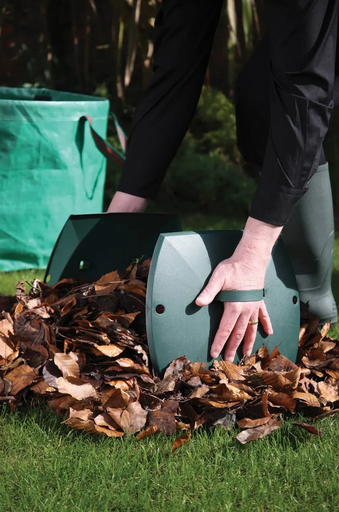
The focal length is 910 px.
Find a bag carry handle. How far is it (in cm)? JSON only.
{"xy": [106, 144], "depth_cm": 236.0}
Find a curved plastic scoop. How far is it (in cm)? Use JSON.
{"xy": [202, 322], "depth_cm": 147.0}
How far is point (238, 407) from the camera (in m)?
1.44
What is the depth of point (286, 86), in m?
1.40
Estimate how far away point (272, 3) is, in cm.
139.7
